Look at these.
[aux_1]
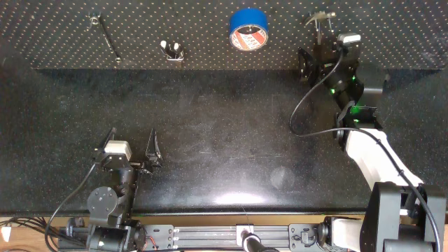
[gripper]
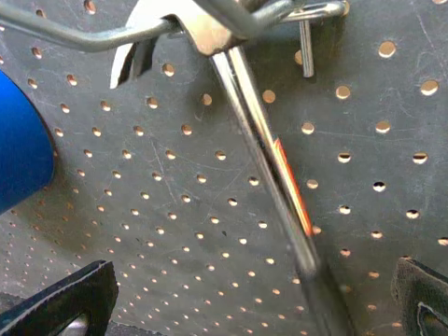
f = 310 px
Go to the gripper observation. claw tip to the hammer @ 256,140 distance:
4.6 centimetres
